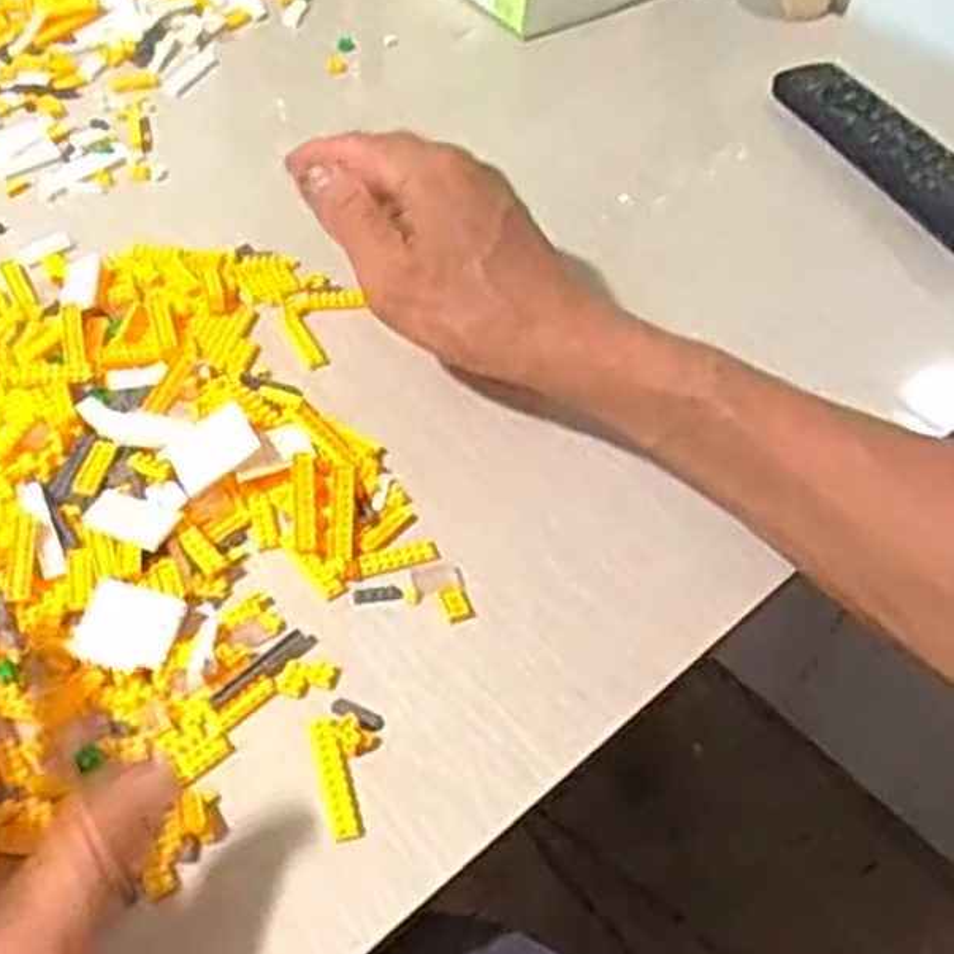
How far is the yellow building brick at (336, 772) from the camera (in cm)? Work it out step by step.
Endpoints: (327, 716), (349, 842)
Real span ≈ 4.0 cm
Span in the image = √((349 − 327)² + (842 − 716)²) = 128 px
Focal length ≈ 1190 px
Distance from the camera = focal length × real span ÷ span in the image = 1190 × 4.0 ÷ 128 = 37.2 cm
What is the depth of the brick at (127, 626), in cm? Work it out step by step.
Endpoints: (83, 613), (173, 645)
Real span ≈ 3.2 cm
Span in the image = √((173 − 83)² + (645 − 613)²) = 96 px
Distance from the camera = focal length × real span ÷ span in the image = 1190 × 3.2 ÷ 96 = 39.7 cm
